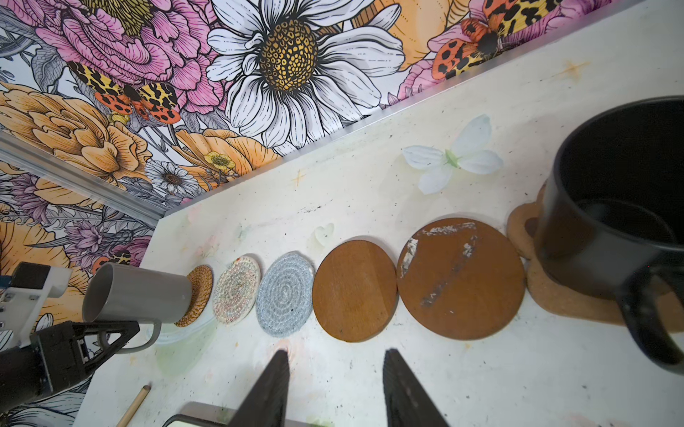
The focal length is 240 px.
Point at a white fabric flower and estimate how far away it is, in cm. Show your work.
Pixel: (300, 74)
Edge pixels: (207, 74), (387, 74)
Size in pixels = 387 - 207 = 180 px
Actual size ≈ 28.4 cm
Distance from the camera = focal length × actual size / size in pixels = 240 × 28.4 / 180 = 37.9 cm
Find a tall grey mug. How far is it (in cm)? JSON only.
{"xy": [129, 292], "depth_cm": 34.2}
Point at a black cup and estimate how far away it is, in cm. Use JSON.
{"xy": [609, 236], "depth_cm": 11.5}
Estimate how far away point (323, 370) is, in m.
0.266
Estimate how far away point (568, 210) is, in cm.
12.8
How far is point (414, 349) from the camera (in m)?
0.229
